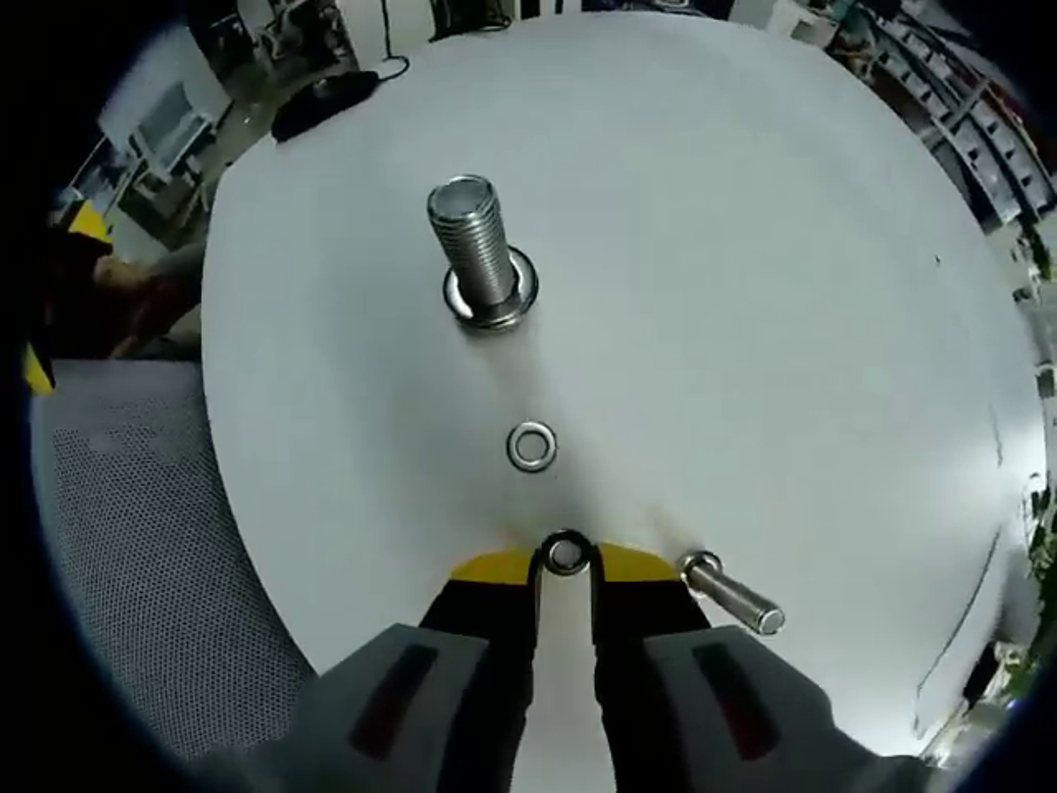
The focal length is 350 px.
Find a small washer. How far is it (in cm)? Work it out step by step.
Location: (540, 461)
Edges: (507, 446), (557, 446)
Apparent span = 557 − 507 = 50 px
Physical span ≈ 1.9 cm
Distance = focal length × physical span / apparent span = 350 × 1.9 / 50 = 13.3 cm
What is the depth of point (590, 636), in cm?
11.5
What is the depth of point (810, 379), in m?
0.137
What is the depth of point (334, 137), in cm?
17.6
